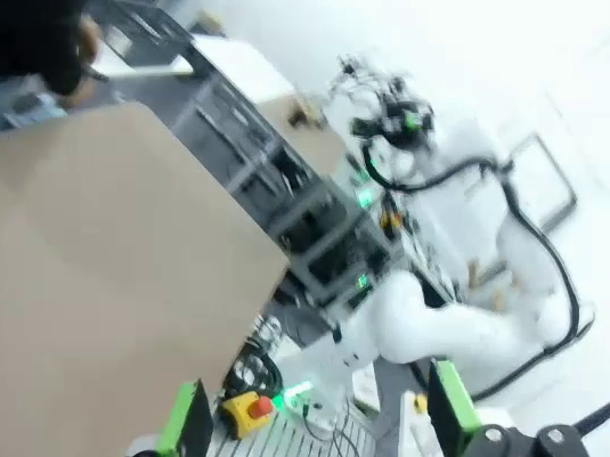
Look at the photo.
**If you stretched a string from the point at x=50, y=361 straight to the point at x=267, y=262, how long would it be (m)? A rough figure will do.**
Somewhere around 0.62 meters.

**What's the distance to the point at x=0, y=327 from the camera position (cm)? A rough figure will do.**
I'd estimate 41 centimeters.

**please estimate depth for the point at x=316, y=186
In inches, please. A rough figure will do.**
About 103 inches.

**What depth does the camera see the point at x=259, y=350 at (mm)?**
Somewhere near 950 millimeters.

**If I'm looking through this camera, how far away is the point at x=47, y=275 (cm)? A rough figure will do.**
The camera is 52 centimeters from the point at x=47, y=275.

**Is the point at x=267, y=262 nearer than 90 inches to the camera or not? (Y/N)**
Y

